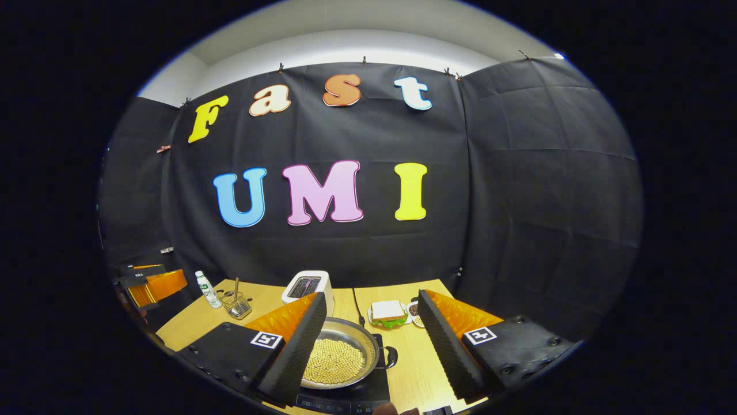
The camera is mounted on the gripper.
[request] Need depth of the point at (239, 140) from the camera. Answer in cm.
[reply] about 72.4 centimeters
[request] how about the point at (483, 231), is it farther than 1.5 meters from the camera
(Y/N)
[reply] N
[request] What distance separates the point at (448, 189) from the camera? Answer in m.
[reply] about 0.926 meters
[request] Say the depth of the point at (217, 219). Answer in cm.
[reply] about 72.5 centimeters
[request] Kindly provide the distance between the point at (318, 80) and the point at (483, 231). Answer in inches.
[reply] about 54.5 inches
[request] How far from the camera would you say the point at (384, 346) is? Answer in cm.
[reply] about 40.1 centimeters
